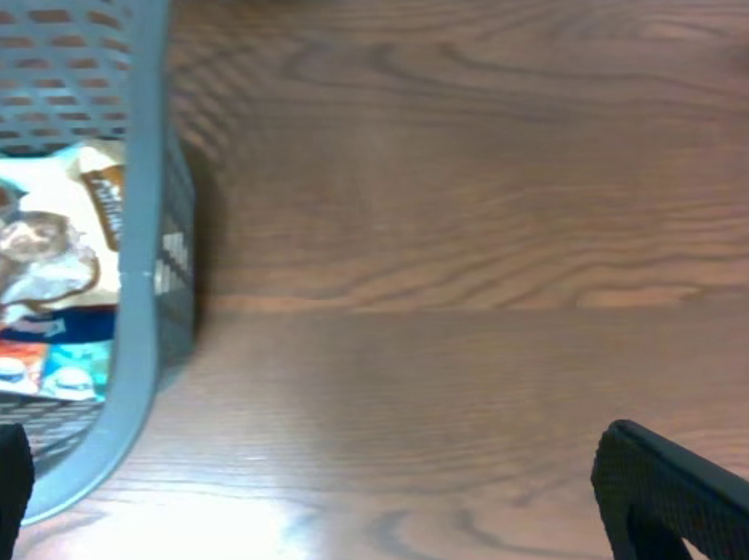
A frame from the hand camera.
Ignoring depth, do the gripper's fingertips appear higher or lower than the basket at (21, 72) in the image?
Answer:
Lower
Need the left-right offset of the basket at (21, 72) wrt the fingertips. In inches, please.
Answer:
Left 9in
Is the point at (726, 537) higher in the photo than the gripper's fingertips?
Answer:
No
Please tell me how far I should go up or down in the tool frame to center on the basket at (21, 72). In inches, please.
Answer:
Up 2in
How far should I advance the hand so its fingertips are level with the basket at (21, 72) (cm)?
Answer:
33cm
